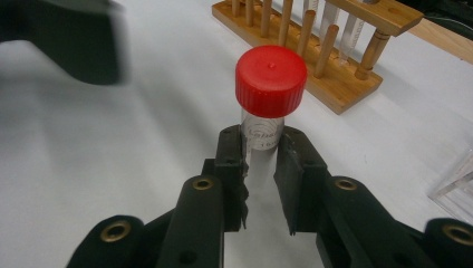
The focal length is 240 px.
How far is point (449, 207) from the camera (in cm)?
19.1
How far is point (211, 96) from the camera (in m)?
0.26
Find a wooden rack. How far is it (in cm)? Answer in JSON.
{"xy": [340, 83], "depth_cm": 25.4}
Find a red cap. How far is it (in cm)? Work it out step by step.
Position in the image: (271, 69)
Endpoints: (271, 46), (271, 117)
Size in the image = 117 − 46 = 71 px
Physical size ≈ 1.8 cm
Distance from the camera = focal length × physical size / size in the image = 240 × 1.8 / 71 = 6.1 cm
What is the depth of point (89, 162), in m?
0.21
